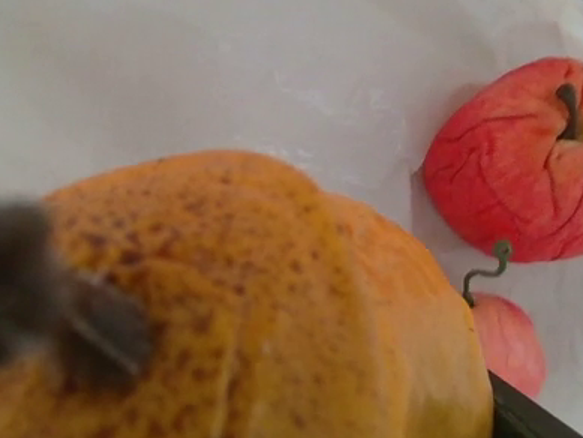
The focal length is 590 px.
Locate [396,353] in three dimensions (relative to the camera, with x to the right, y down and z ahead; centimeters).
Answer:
(1.2, 1.5, 6.9)

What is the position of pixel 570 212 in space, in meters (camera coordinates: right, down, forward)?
(0.075, -0.002, 0.167)

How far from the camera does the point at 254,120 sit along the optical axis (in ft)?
0.627

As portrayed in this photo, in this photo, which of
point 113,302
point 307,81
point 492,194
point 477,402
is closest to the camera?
point 113,302

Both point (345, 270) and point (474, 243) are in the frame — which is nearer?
point (345, 270)

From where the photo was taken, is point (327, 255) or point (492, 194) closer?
point (327, 255)

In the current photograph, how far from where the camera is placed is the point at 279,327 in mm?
63

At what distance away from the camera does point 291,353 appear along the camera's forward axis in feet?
0.203

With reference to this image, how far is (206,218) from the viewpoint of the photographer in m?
0.069

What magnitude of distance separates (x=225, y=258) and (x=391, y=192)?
147mm

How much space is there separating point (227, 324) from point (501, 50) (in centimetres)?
20.7

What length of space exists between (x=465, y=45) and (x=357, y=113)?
56mm

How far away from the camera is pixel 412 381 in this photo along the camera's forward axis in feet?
0.232

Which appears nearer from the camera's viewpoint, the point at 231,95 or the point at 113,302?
the point at 113,302

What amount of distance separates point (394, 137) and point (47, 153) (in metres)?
0.117

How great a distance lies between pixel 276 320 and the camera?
2.48 inches

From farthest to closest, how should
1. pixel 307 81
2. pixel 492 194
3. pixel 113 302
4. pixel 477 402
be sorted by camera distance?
1. pixel 307 81
2. pixel 492 194
3. pixel 477 402
4. pixel 113 302

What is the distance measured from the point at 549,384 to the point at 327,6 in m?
0.155

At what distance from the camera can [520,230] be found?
17.2 cm

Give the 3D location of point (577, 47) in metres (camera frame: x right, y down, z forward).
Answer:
(0.116, -0.070, 0.247)

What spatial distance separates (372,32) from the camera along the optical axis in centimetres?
21.2

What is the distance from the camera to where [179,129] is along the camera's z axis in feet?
0.596

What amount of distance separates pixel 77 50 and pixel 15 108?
0.027 meters
